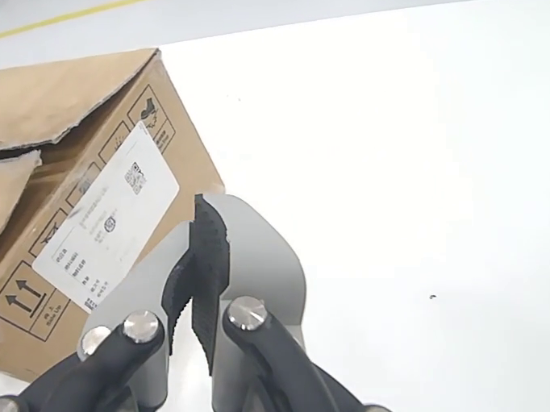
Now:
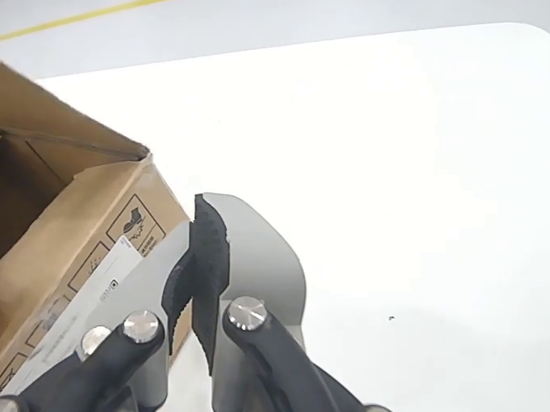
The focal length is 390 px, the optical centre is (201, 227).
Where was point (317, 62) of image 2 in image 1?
[342, 37]
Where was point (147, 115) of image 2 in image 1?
hidden
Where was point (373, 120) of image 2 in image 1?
[405, 94]
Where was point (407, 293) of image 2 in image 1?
[449, 271]
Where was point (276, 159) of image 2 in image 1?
[300, 135]
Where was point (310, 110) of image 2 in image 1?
[336, 85]
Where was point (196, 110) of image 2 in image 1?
[214, 88]
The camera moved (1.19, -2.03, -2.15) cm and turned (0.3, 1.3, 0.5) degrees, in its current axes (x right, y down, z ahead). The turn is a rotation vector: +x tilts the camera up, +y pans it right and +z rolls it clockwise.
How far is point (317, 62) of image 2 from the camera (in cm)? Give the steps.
Match in image 1: (342, 37)
Lens distortion: too large to triangulate
Depth by eye ~ 50.6 cm
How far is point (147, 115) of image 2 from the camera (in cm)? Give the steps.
Match in image 1: hidden, so can't triangulate
Depth by eye ~ 58.3 cm
